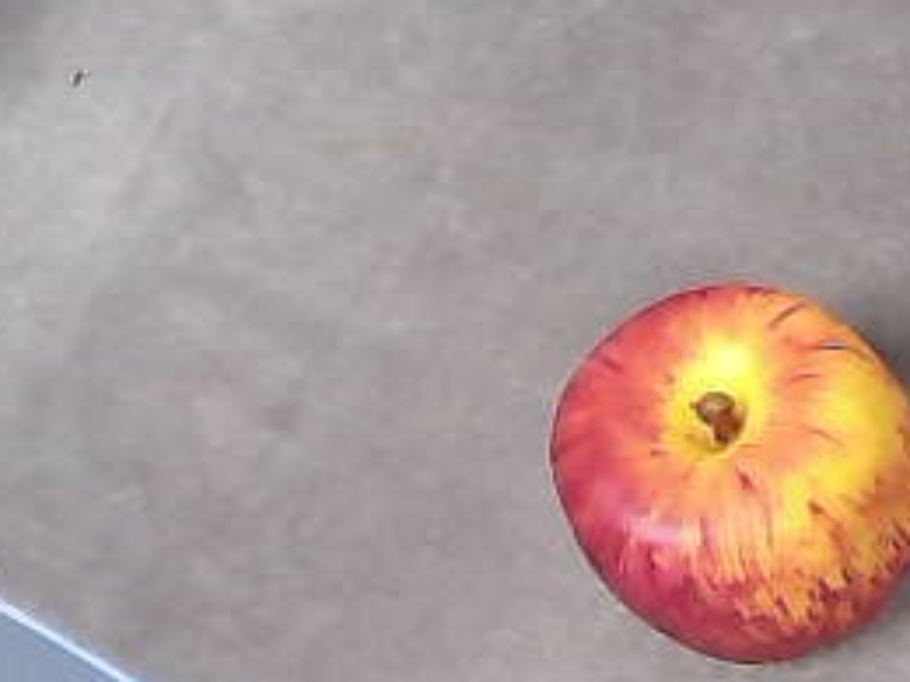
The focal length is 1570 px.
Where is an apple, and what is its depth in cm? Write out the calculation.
Location: (740, 473)
Opposite edges: (609, 336), (884, 610)
Size in pixels = √((884 - 609)² + (610 - 336)²) = 388 px
Real size ≈ 7.6 cm
Distance from the camera = focal length · real size / size in pixels = 1570 · 7.6 / 388 = 30.8 cm
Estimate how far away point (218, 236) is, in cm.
44.9
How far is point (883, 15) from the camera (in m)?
0.38
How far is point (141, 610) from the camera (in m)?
0.42
